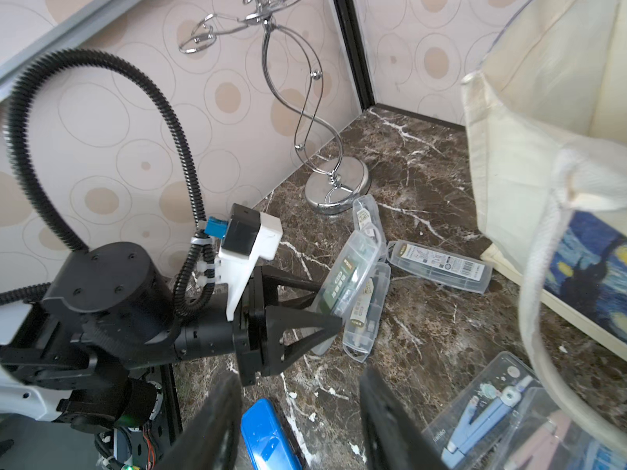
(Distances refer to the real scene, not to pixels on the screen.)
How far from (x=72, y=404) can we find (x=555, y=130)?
516 millimetres

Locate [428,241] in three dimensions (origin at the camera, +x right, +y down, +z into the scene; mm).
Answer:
(182, 9, 430)

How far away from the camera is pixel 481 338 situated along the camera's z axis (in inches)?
13.10

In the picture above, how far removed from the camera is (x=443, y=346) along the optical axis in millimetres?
342

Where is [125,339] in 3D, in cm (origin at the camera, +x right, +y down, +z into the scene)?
(-14.1, 7.3, 18.9)

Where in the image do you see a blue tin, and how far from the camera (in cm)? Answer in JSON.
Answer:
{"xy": [269, 440], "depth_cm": 33.5}

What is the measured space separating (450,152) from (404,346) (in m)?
0.35

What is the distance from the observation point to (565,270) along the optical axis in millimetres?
230

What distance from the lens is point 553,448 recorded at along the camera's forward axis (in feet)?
0.82

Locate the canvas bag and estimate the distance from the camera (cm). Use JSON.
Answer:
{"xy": [575, 102], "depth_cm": 23.7}

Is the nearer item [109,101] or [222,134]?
[109,101]

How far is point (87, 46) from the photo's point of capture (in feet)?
1.33

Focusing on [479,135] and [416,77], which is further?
[416,77]

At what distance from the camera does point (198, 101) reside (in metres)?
0.54

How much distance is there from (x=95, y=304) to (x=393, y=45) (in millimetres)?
677

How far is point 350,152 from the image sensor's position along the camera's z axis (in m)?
0.63

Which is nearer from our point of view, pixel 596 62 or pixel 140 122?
pixel 596 62

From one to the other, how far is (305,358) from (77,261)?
307mm

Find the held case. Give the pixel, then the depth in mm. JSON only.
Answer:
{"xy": [351, 273], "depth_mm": 257}

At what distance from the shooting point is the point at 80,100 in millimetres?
433
